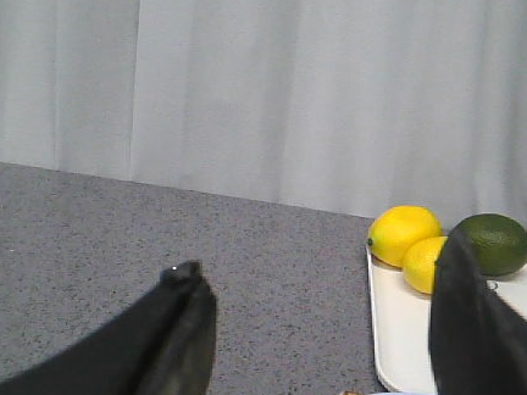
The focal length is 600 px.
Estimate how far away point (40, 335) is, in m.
0.468
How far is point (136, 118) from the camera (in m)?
0.721
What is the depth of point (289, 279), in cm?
60.0
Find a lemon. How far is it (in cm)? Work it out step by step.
Pixel: (401, 226)
Endpoints: (374, 253), (430, 210)
Size in the image = sqrt((430 - 374)**2 + (253 - 210)**2) = 71 px
True size ~ 7.9 cm
Depth = focal length * true size / size in the image = 600 * 7.9 / 71 = 66.8 cm
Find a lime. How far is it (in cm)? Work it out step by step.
Pixel: (499, 238)
Endpoints: (482, 214), (515, 271)
Size in the image = sqrt((515 - 482)**2 + (271 - 214)**2) = 66 px
True size ~ 7.0 cm
Depth = focal length * true size / size in the image = 600 * 7.0 / 66 = 63.6 cm
